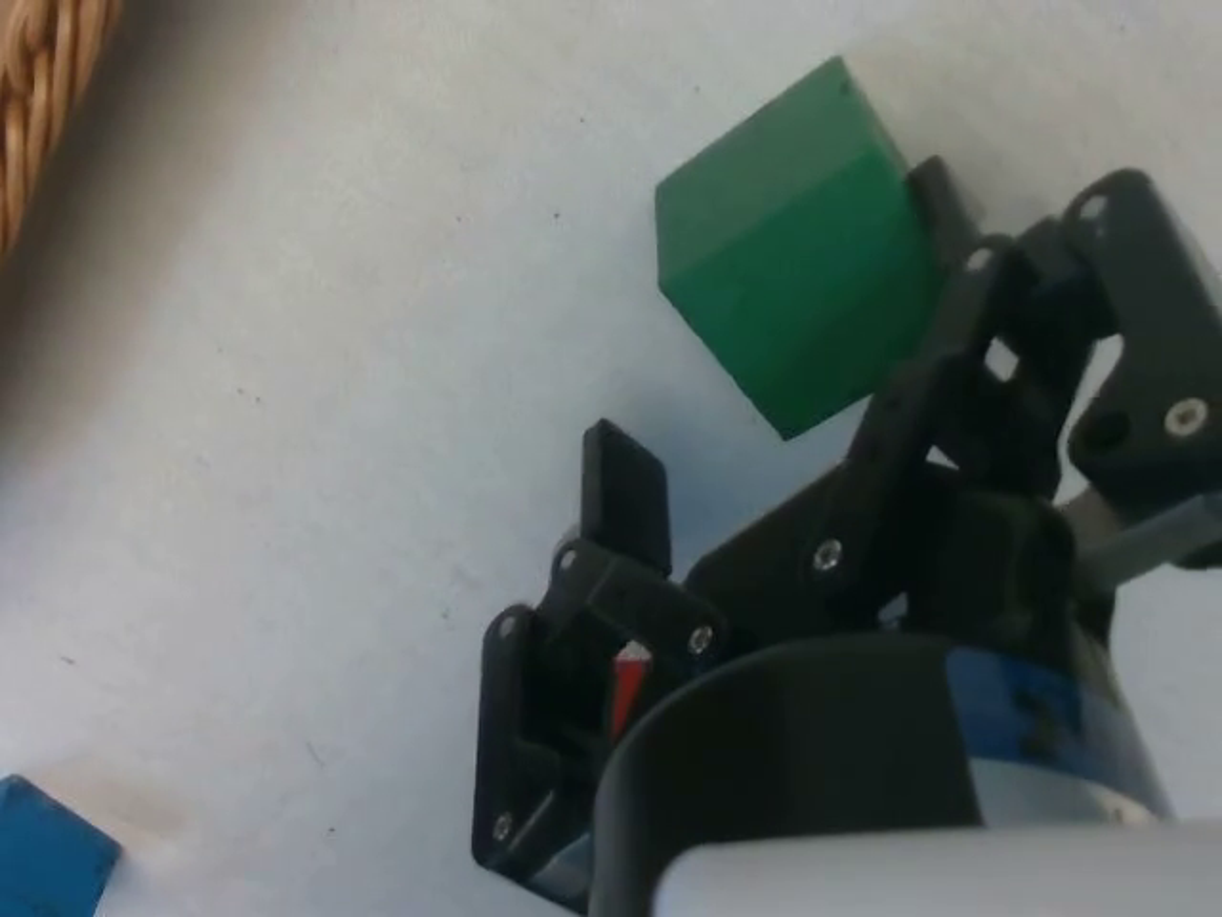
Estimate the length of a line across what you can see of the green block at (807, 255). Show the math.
Physical size ≈ 4.8 cm
Edges: (699, 333), (906, 185)
Size in pixels = sqrt((906 - 699)^2 + (333 - 185)^2) = 254 px
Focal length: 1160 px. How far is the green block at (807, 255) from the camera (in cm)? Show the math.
Distance = focal length * physical size / size in pixels = 1160 * 4.8 / 254 = 21.9 cm
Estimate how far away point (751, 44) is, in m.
0.251
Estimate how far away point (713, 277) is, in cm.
22.9
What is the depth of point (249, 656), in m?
0.368
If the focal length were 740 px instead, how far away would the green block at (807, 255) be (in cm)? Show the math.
Distance = focal length * physical size / size in pixels = 740 * 4.8 / 254 = 14.0 cm
